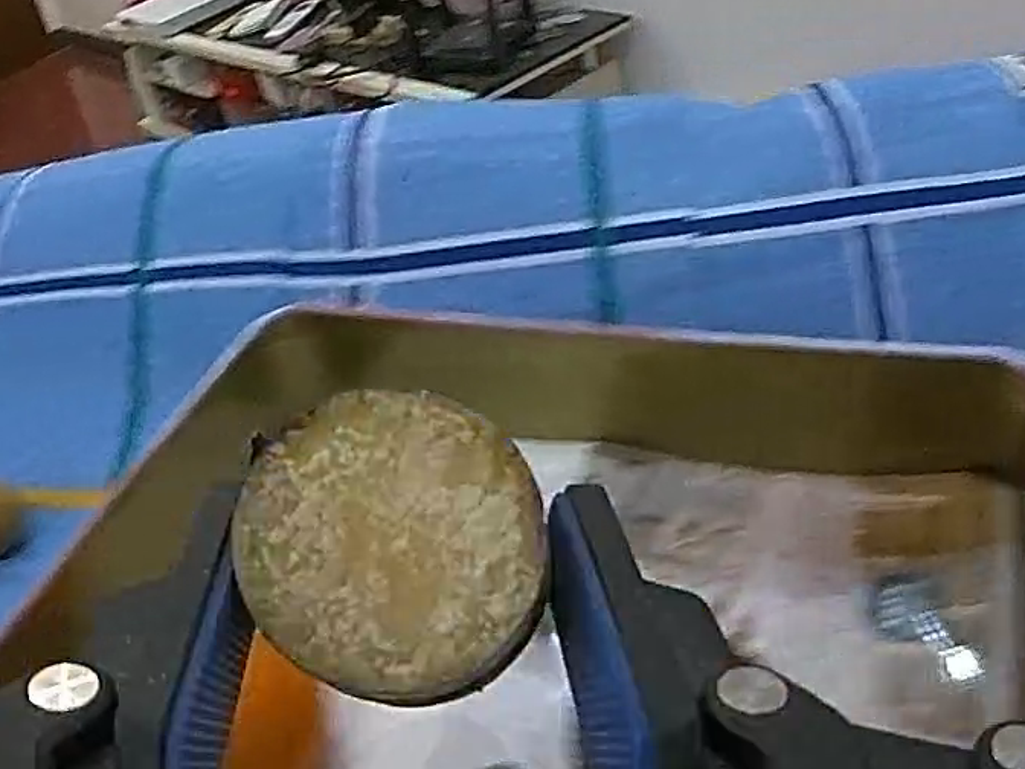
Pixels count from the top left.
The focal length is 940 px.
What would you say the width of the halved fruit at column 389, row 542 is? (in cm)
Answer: roughly 3.5 centimeters
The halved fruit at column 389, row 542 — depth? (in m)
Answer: It's about 0.099 meters away.
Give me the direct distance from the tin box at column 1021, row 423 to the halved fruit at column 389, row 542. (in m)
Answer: Somewhere around 0.156 meters.
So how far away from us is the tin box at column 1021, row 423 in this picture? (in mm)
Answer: I'd estimate 171 millimeters.
